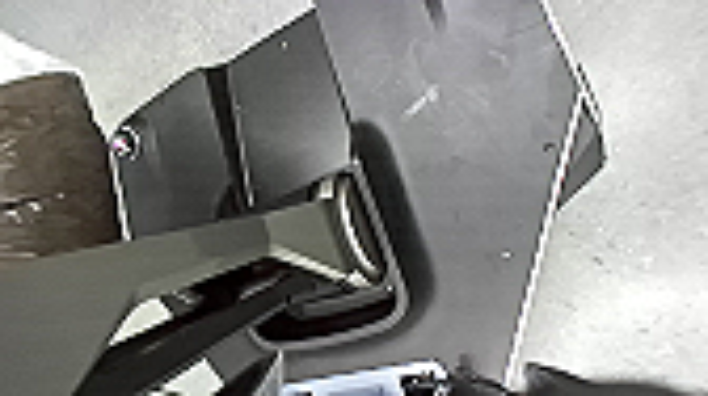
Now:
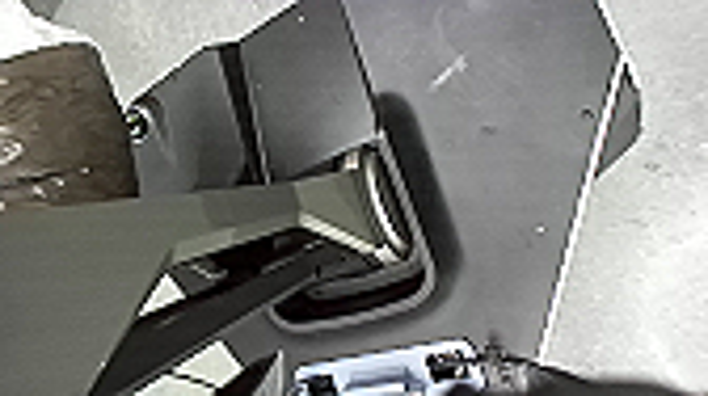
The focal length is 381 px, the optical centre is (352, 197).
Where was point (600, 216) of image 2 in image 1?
[543, 295]
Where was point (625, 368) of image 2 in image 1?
out of view
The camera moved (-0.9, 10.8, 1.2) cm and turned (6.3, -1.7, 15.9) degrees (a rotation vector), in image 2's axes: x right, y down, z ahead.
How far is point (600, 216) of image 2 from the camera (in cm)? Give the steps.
In image 1: (543, 295)
Lens distortion: small
Corrected for the turn = (543, 295) rotated by (-6.3, 1.7, -15.9) degrees = (589, 281)
Shift in y = 281 - 216 = 65 px
Pixels from centre = 281 - 197 = 84 px
Depth = (focal length * move down - pixels from centre * move ahead) / shift = (381 * 10.8 - 84 * 1.2) / 65 = (4114.8 - 100.8) / 65 = 4014 / 65 = 61.8 cm
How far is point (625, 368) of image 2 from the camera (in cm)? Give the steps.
In image 1: out of view, so can't triangulate
Depth: about 61.3 cm
